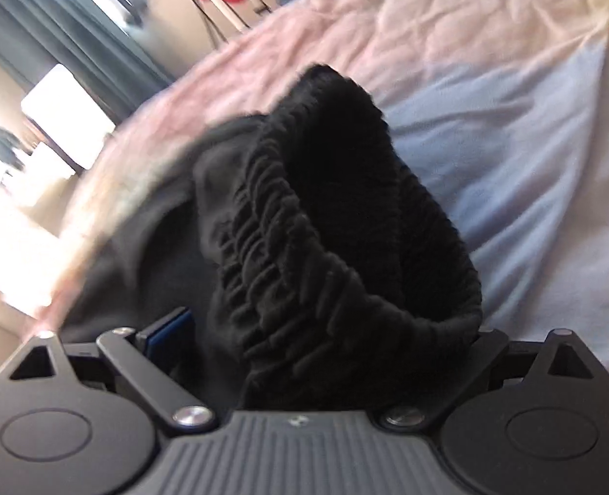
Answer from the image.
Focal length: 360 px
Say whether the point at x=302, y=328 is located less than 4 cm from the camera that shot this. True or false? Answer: False.
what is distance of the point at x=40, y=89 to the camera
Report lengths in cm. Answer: 99.4
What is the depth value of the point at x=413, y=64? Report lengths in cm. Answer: 26.4
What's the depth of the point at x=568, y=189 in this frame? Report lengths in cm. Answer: 13.7
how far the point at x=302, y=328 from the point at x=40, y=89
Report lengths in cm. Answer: 147.0
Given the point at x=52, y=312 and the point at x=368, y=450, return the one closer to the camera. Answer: point at x=368, y=450
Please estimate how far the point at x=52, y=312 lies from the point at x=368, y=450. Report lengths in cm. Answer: 45.1
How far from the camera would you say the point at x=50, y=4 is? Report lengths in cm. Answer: 115.7
